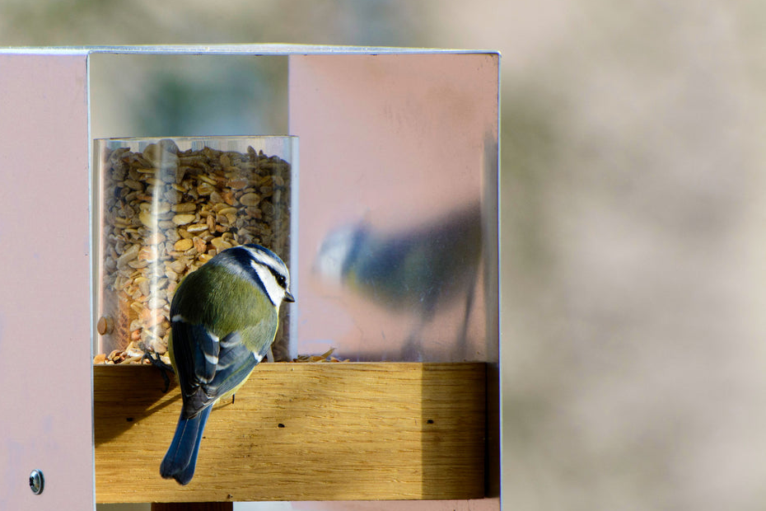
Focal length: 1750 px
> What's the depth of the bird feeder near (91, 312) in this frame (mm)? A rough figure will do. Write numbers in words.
seven hundred nineteen millimetres
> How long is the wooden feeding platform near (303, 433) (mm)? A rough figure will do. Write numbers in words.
one hundred sixty-five millimetres
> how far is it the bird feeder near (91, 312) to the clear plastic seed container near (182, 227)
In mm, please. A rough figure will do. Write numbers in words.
one hundred four millimetres
